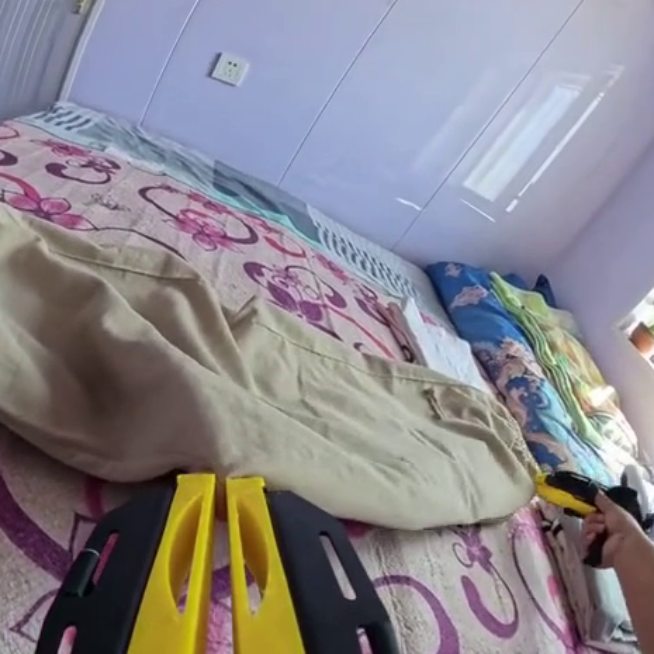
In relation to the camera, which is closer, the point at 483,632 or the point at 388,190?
the point at 483,632

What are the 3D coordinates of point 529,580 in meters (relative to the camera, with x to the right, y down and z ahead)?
(0.393, 0.401, 0.574)

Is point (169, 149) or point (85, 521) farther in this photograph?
point (169, 149)

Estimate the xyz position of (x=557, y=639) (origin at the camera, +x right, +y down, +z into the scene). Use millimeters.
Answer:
(447, 472, 493)

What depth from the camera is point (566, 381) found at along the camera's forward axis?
1335 mm

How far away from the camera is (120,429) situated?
0.26 metres

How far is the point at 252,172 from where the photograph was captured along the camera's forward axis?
1.76 metres

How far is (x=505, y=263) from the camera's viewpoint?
7.301 ft

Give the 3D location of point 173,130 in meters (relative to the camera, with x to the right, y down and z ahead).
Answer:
(-0.581, -0.888, 1.586)

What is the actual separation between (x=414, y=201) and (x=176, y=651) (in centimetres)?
209.2

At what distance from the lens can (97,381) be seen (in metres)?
0.28

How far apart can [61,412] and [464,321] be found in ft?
5.24

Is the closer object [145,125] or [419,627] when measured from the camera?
[419,627]

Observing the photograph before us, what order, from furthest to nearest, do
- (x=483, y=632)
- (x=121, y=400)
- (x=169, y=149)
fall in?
(x=169, y=149)
(x=483, y=632)
(x=121, y=400)

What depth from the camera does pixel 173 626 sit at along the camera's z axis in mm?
56

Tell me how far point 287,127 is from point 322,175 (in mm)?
263

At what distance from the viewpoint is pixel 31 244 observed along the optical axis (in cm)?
35.6

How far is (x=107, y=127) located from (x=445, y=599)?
1663 millimetres

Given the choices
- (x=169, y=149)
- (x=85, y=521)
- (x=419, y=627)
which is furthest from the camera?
(x=169, y=149)

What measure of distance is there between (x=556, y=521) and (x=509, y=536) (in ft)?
0.82

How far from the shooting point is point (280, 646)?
0.183 ft

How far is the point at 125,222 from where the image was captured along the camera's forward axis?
2.185 ft

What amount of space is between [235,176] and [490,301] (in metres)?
1.12
